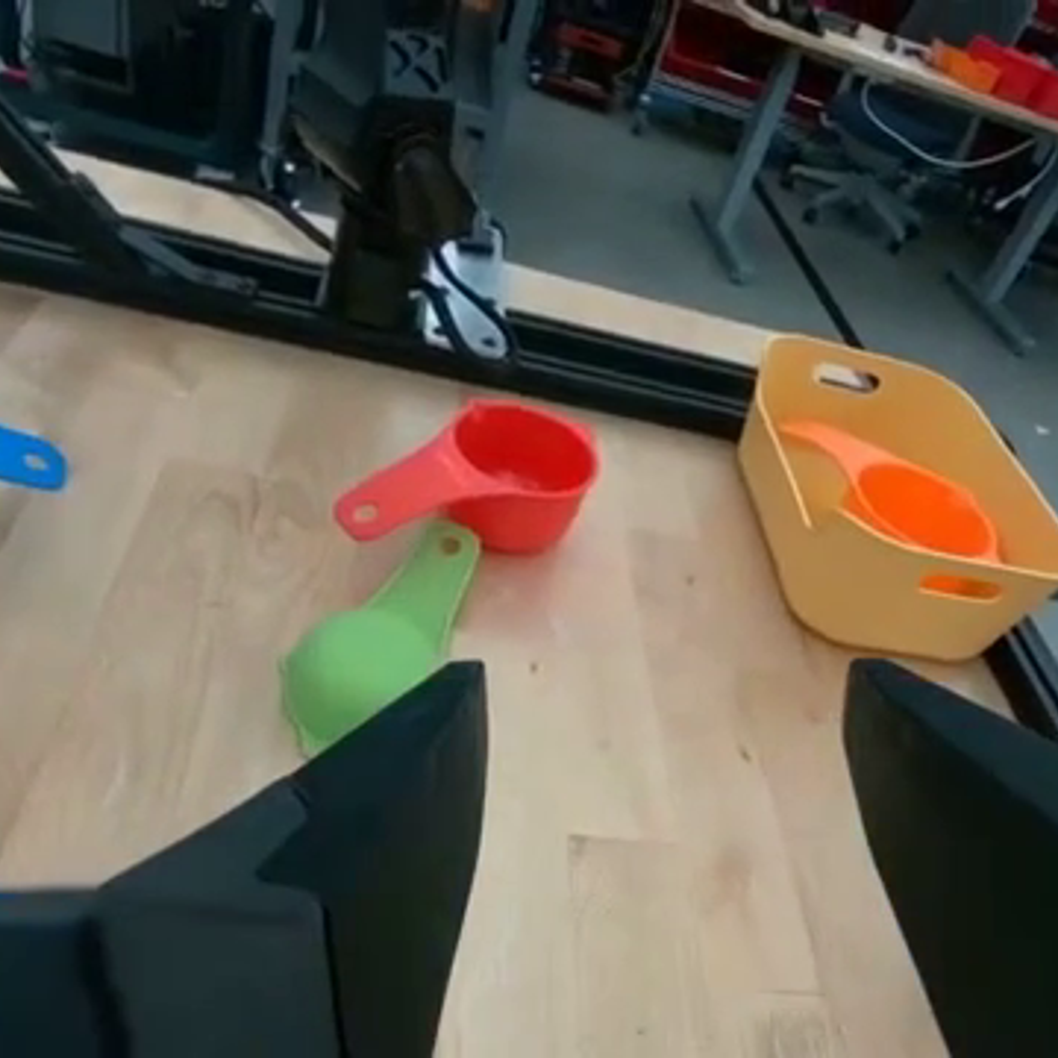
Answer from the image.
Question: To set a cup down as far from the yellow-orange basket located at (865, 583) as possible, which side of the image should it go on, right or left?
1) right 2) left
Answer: 2)

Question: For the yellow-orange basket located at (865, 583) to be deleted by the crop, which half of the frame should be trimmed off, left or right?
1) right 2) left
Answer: 1)

